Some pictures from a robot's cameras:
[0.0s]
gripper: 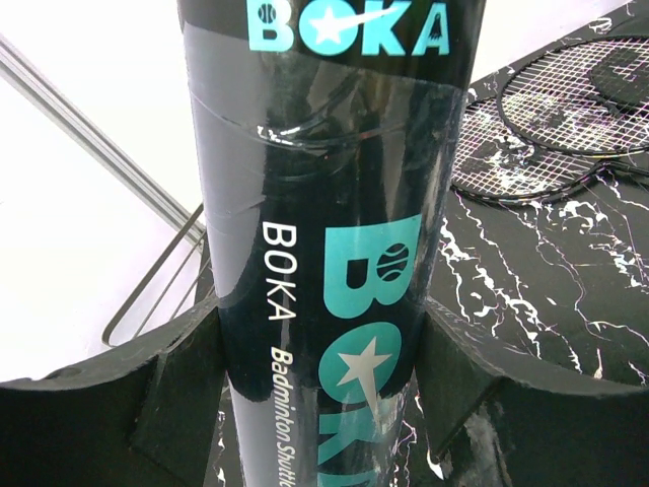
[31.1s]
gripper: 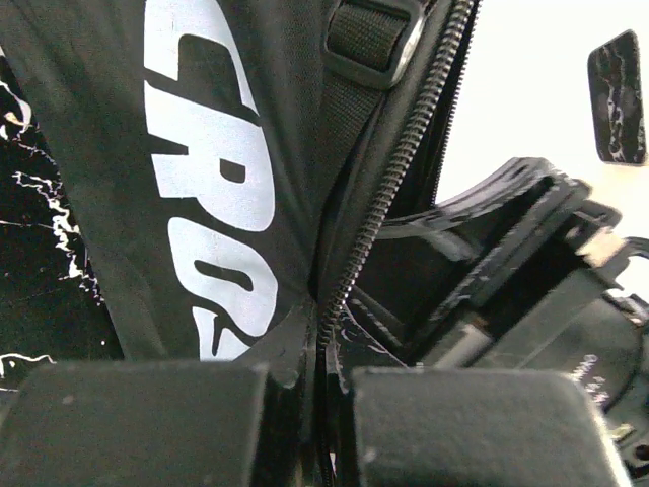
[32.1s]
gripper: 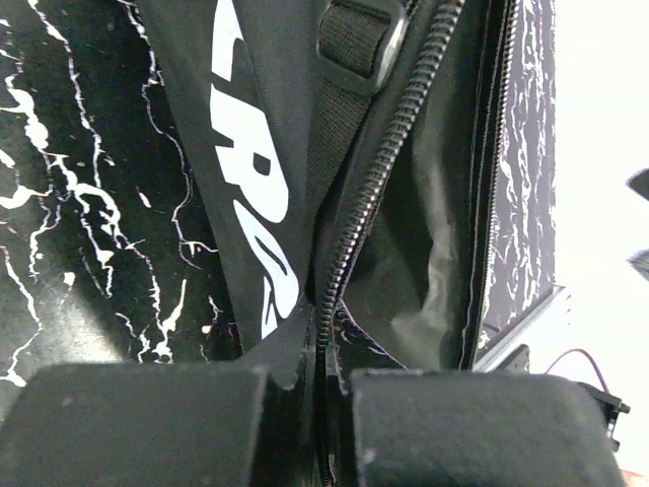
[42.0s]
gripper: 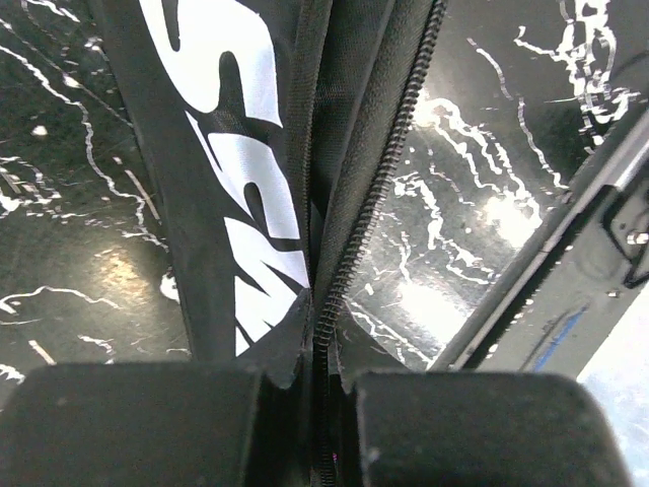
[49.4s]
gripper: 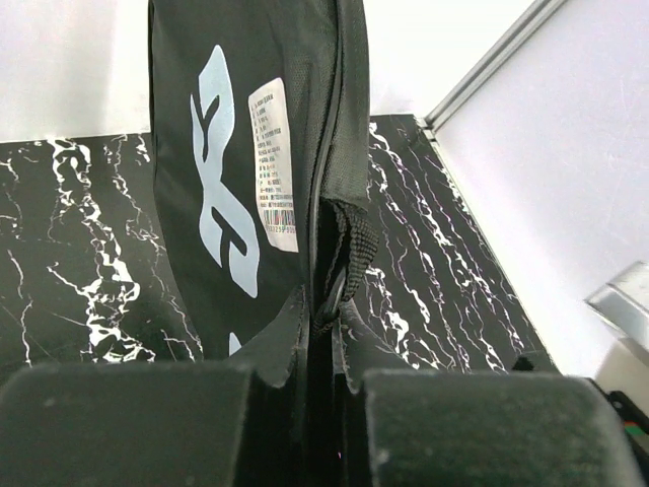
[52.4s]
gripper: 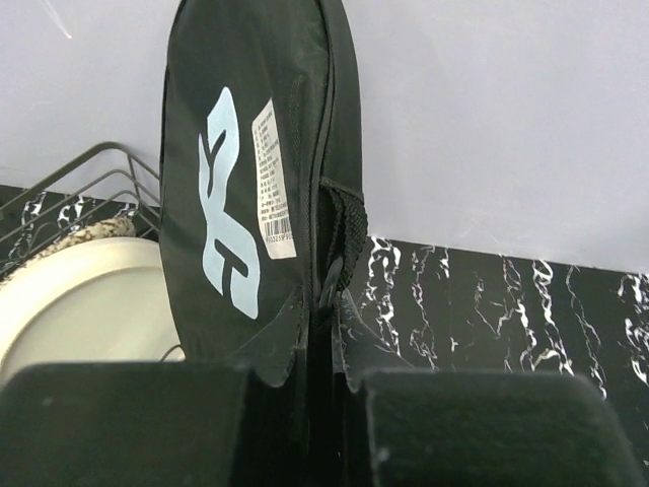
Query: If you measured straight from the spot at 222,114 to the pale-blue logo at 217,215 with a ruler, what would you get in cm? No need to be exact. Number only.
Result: 5
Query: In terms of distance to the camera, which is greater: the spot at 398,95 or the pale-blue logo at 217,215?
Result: spot at 398,95
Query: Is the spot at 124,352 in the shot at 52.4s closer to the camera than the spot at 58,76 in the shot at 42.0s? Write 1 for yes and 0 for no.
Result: 0
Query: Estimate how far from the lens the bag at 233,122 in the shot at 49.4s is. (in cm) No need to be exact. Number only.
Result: 16
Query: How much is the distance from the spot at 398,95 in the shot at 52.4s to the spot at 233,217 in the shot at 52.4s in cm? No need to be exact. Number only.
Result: 22
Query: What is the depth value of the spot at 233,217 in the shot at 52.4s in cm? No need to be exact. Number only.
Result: 17
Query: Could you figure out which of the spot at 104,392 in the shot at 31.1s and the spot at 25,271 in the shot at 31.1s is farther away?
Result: spot at 25,271 in the shot at 31.1s
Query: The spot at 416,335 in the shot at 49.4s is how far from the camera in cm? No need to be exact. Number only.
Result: 56
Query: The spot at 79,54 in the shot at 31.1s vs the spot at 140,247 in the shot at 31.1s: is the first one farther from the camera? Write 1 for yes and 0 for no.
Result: 0
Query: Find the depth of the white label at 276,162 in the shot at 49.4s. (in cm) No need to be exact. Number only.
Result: 13
